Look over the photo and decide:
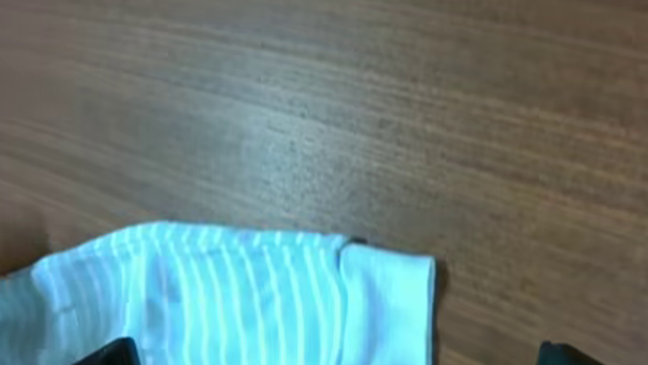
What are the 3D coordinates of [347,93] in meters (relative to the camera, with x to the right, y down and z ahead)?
(0.010, -0.037, 0.197)

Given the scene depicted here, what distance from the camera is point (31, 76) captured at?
0.962ft

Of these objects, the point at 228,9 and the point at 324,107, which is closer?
the point at 324,107

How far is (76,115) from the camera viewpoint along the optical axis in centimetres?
27.0

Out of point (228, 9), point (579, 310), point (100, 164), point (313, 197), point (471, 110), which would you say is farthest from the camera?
point (100, 164)

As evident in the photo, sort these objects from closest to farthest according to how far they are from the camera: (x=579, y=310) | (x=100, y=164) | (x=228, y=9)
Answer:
(x=579, y=310) < (x=228, y=9) < (x=100, y=164)

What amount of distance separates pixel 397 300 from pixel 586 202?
0.242ft

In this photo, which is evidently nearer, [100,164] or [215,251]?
[215,251]

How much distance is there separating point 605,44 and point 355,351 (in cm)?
14.2

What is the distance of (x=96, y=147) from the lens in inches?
10.23

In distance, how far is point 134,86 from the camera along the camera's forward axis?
9.97 inches

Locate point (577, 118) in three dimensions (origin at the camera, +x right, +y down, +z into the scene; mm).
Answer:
(87, -22, 157)

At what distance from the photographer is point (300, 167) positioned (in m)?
0.202

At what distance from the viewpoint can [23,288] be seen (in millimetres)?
266

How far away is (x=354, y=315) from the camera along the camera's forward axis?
0.179 metres

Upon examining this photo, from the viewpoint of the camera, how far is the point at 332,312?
184 millimetres

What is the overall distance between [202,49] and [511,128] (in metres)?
0.152

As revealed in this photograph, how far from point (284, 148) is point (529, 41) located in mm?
106

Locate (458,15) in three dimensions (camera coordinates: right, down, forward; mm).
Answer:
(52, -65, 180)

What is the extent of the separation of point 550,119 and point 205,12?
0.559 ft

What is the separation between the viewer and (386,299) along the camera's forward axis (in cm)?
17.5

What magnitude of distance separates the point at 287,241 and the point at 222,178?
0.047 metres
